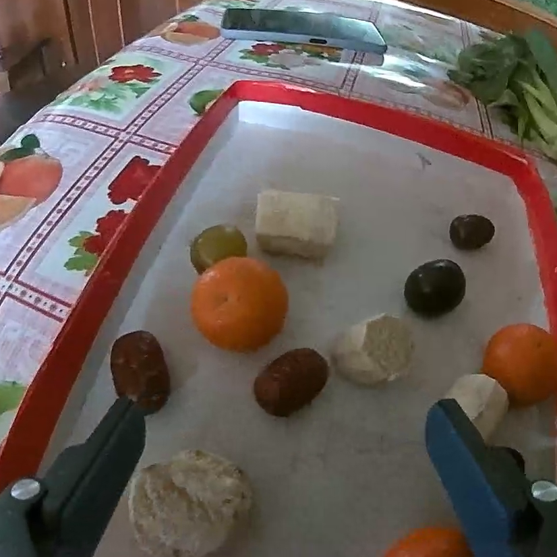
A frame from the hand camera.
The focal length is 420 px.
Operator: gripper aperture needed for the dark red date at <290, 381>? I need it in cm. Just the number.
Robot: 2.0
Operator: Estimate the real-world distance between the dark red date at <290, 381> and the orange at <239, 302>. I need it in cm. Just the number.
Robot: 3.3
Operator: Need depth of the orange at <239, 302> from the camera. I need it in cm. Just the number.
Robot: 14.5
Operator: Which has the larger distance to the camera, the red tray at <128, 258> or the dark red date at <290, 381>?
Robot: red tray
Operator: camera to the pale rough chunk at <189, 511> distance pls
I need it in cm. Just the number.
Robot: 10.3
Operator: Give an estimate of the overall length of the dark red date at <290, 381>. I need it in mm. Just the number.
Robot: 30
